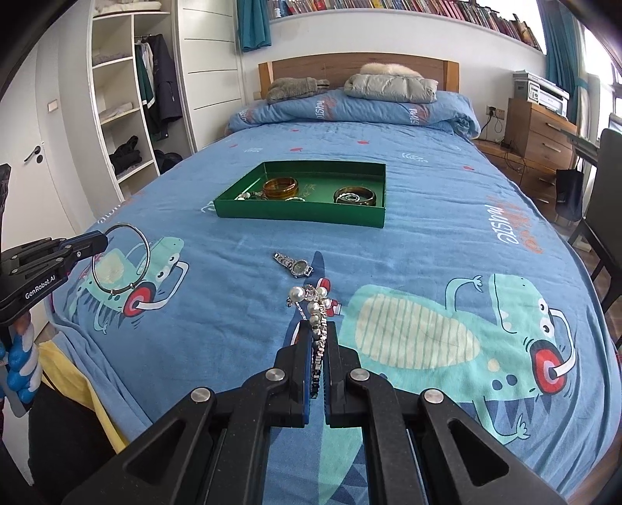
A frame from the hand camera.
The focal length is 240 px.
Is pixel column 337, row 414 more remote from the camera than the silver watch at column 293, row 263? no
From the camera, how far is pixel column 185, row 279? Its depth is about 31.2 centimeters.
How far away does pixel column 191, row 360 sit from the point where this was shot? 21.7 centimeters from the camera.
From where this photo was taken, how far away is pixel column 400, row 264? Roughly 29.1 centimeters.
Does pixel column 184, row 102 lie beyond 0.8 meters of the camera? yes
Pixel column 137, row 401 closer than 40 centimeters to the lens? yes
